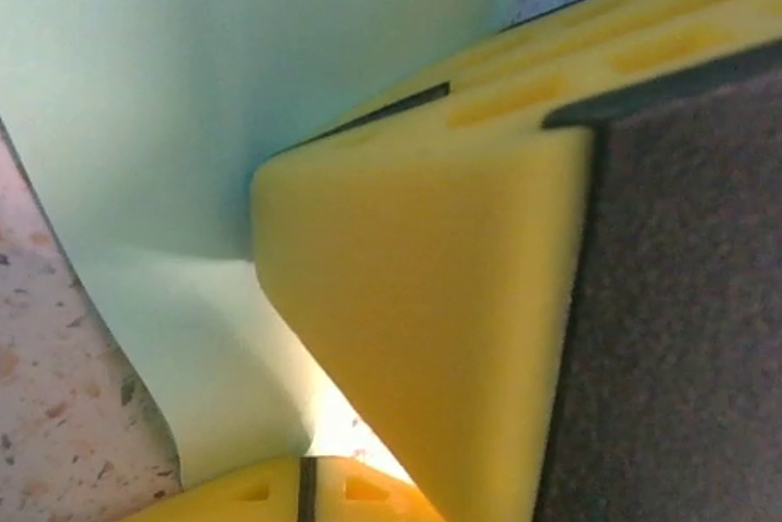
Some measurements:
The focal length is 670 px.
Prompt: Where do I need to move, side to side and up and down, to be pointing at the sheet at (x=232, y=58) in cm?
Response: 0.8 cm to the left and 5.9 cm up

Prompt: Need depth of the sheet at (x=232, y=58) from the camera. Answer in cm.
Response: about 7.0 cm

